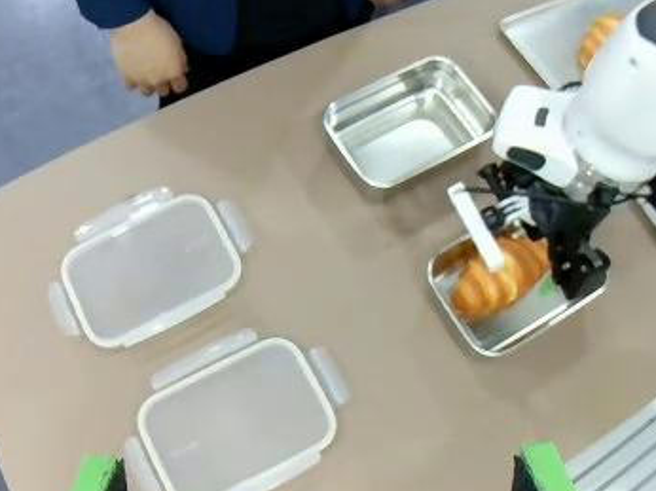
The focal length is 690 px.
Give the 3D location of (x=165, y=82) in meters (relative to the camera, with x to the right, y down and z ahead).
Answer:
(-0.212, -0.215, 0.870)

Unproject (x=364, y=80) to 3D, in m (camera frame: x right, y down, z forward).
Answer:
(0.047, -0.211, 0.861)

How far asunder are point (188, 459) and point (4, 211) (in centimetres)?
37.5

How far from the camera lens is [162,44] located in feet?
2.689

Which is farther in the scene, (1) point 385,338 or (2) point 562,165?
(1) point 385,338

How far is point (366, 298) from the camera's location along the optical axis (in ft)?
2.442

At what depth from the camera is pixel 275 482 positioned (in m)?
0.661

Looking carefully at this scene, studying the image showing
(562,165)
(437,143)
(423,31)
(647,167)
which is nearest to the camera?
(647,167)

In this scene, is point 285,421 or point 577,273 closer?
point 577,273

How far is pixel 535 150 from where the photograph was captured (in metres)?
0.515

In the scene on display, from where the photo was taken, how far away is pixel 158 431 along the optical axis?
2.223ft

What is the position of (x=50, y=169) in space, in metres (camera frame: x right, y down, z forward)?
(-0.340, -0.095, 0.794)

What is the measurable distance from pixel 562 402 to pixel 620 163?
0.328 metres

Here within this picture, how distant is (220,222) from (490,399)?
13.93 inches

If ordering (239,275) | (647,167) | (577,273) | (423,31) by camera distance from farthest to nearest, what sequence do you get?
(423,31) → (239,275) → (577,273) → (647,167)

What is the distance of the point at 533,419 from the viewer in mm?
698

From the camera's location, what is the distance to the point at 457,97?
0.831 metres

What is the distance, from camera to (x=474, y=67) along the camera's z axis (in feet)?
2.885

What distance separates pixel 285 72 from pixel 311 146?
115 millimetres

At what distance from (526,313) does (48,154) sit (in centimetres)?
149.2

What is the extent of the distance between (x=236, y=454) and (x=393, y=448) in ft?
0.529

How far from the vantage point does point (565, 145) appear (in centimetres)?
50.6

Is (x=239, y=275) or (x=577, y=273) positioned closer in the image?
(x=577, y=273)
